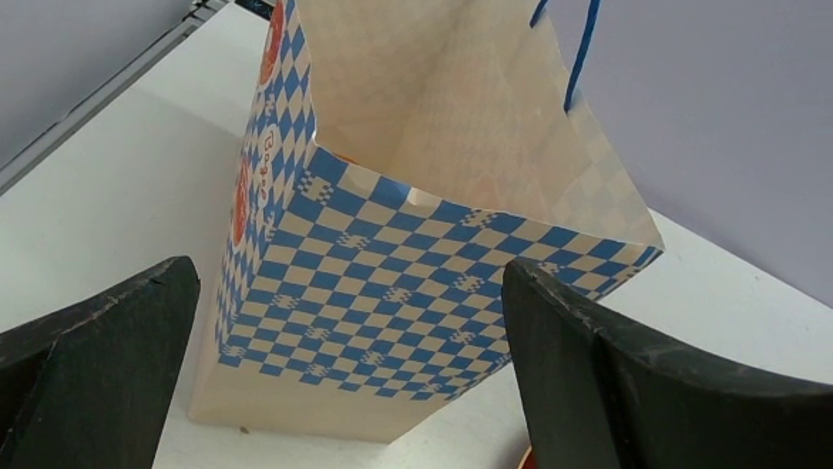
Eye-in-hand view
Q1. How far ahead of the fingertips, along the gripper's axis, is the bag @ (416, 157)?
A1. ~25.8 centimeters

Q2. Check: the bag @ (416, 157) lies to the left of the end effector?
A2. no

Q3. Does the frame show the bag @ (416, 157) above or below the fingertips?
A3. above

